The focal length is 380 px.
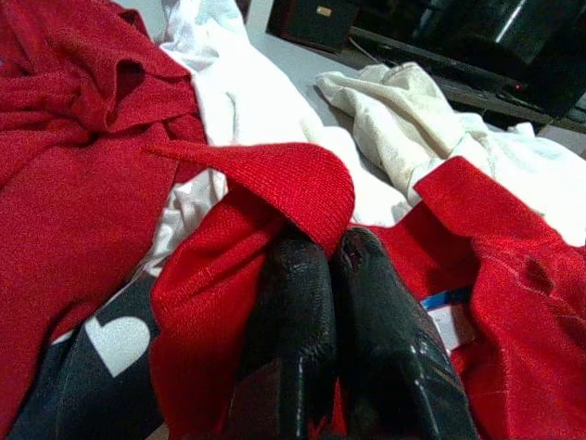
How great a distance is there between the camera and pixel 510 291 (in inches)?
5.01

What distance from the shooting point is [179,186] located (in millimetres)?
216

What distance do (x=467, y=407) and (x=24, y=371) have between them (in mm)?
128

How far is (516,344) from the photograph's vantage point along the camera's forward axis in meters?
0.12

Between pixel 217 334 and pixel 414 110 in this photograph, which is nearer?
pixel 217 334

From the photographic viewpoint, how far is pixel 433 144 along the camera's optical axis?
40.1cm

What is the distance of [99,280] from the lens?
0.14 m

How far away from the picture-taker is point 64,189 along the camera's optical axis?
0.531 feet

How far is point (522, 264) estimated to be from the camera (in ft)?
0.45

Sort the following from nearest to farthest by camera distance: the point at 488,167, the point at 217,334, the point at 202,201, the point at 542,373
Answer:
the point at 217,334 < the point at 542,373 < the point at 202,201 < the point at 488,167

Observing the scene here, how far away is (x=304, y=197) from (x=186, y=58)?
11.30 inches

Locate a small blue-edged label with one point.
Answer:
(448,314)

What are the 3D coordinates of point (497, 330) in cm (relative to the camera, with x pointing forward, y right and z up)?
(11.7, 6.6, -3.6)

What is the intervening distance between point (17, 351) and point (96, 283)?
0.03m

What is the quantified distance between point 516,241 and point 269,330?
12.9 centimetres

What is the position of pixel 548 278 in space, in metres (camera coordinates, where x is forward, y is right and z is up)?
(0.134, 0.094, -0.022)

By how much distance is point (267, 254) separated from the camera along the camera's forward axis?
90mm

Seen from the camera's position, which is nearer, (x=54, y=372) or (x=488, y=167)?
(x=54, y=372)
